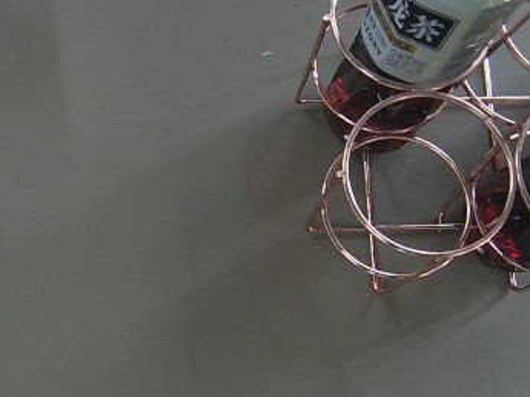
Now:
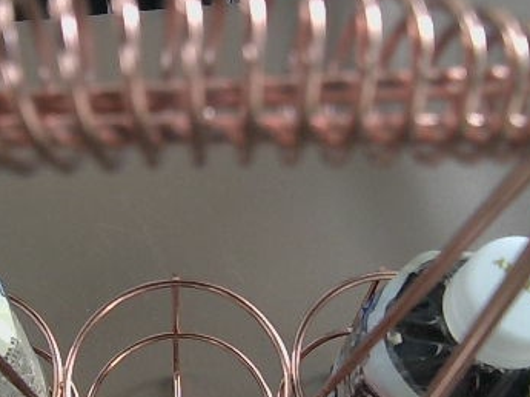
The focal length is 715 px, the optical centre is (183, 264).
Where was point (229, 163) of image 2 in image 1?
out of view
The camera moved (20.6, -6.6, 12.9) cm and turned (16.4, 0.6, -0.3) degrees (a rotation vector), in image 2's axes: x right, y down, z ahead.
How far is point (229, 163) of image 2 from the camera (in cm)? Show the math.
Same point in image 1: out of view, so can't triangulate
Depth ≈ 45.7 cm
